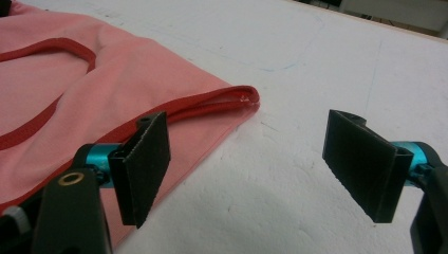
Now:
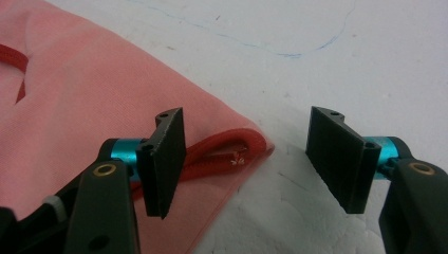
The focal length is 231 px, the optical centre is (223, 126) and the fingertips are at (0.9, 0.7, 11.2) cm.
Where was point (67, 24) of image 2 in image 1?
[127, 35]
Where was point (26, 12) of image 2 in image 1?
[100, 24]
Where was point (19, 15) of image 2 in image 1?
[93, 25]
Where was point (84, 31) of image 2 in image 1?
[138, 38]
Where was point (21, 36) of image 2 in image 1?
[92, 38]
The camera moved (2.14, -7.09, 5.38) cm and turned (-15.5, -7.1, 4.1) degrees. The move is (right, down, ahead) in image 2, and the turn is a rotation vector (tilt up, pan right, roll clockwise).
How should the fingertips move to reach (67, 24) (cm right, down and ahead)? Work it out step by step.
Same point in image 1: (127, 35)
Lens distortion: small
Corrected for the turn = (127, 35) rotated by (15.5, 7.1, -4.1) degrees = (138, -34)
Parallax in x = 138 − 67 = 71 px
Pixels from centre = 138 − 223 = -85 px
Depth = (focal length × move right − pixels from centre × move ahead) / parallax = (231 × 2.14 − (-85) × 5.38) / 71 = (494.34 − (-457.3)) / 71 = 951.64 / 71 = 13.4 cm
Right of the camera ≈ -9.2 cm
Down from the camera ≈ -6.0 cm
From the fingertips = (right, down, depth) − fingertips = (-9.2, -6.0, 13.4) − (0.9, 0.7, 11.2) = (-10.1, -6.7, 2.2) cm
Between the fingers? no
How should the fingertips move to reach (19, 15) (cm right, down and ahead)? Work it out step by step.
Same point in image 1: (93, 25)
Lens distortion: small
Corrected for the turn = (93, 25) rotated by (15.5, 7.1, -4.1) degrees = (101, -41)
Parallax in x = 101 − 19 = 82 px
Pixels from centre = 101 − 223 = -122 px
Depth = (focal length × move right − pixels from centre × move ahead) / parallax = (231 × 2.14 − (-122) × 5.38) / 82 = (494.34 − (-656.36)) / 82 = 1150.7 / 82 = 14.0 cm
Right of the camera ≈ -12.5 cm
Down from the camera ≈ -6.8 cm
From the fingertips = (right, down, depth) − fingertips = (-12.5, -6.8, 14.0) − (0.9, 0.7, 11.2) = (-13.4, -7.5, 2.8) cm
Between the fingers? no
